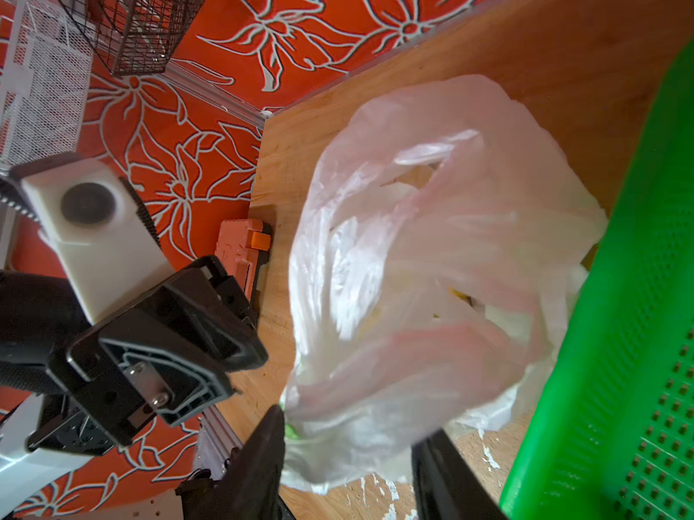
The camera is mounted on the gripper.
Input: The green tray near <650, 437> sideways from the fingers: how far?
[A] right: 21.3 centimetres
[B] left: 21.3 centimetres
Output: A
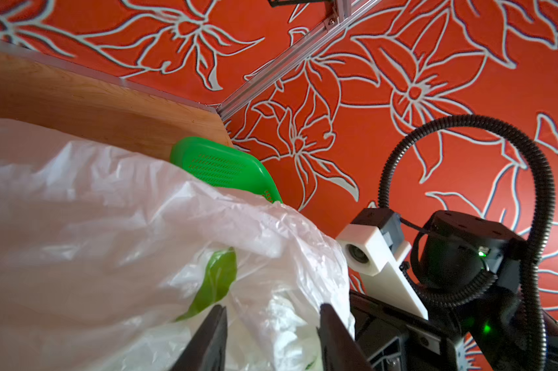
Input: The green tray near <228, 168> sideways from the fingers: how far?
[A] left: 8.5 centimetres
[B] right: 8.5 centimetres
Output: A
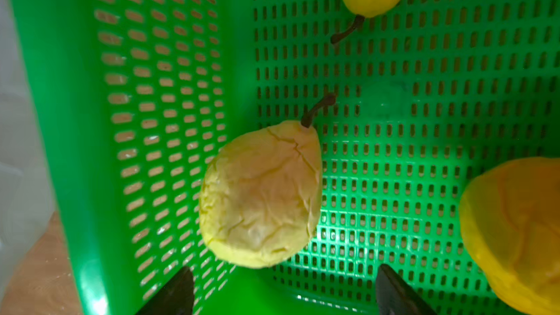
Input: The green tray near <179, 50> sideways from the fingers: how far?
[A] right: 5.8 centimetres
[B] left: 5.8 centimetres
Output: B
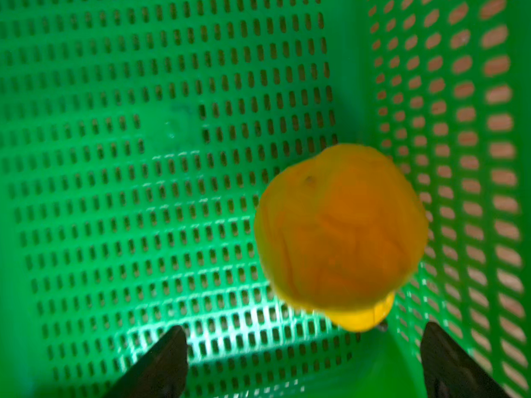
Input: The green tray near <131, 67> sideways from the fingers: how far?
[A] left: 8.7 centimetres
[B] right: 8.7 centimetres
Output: A
